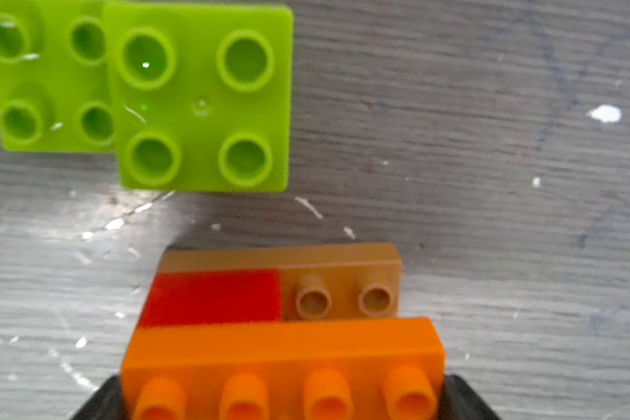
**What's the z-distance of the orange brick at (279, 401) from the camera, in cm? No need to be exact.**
8

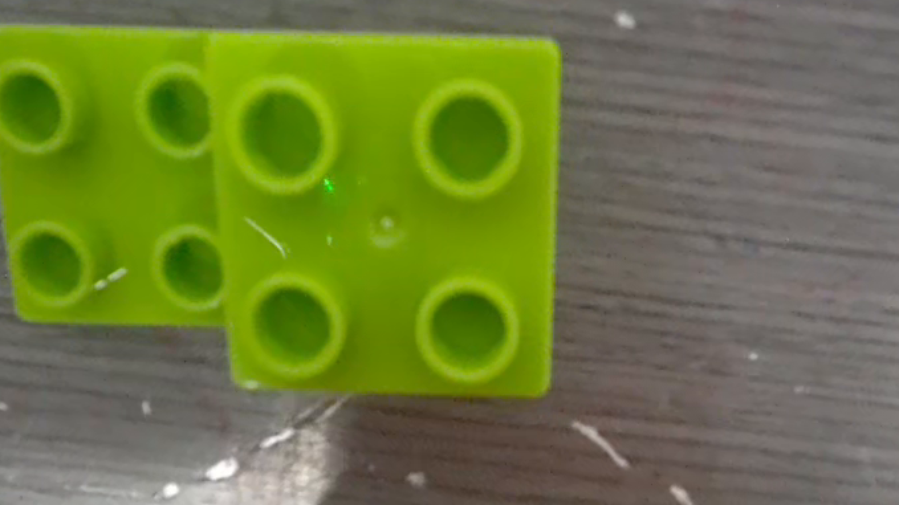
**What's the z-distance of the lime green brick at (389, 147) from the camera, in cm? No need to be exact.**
8

